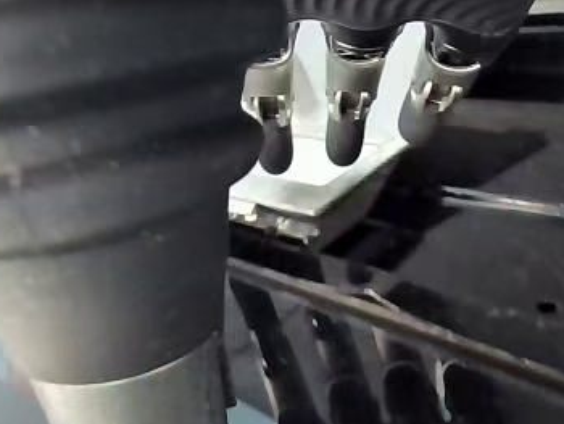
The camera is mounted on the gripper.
**Question:** Compute the depth of the spot at pixel (79,308) in camera coordinates. A rough figure will do. Reply in plain English.
**Answer:** The estimated depth of the spot at pixel (79,308) from the camera is 8 centimeters.

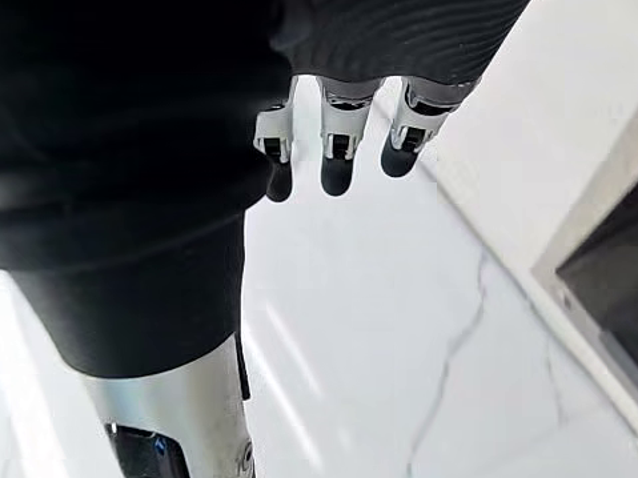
**Question:** Compute the depth of the spot at pixel (634,36) in camera coordinates. A rough figure will do. Reply in plain English.
**Answer:** The estimated depth of the spot at pixel (634,36) from the camera is 17 centimeters.

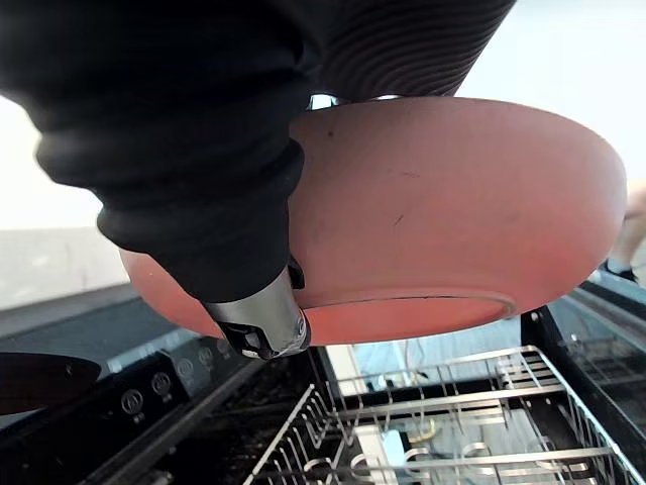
**Question:** Compute the depth of the spot at pixel (54,175) in camera coordinates. A rough figure will do. Reply in plain English.
**Answer:** The estimated depth of the spot at pixel (54,175) from the camera is 4 centimeters.

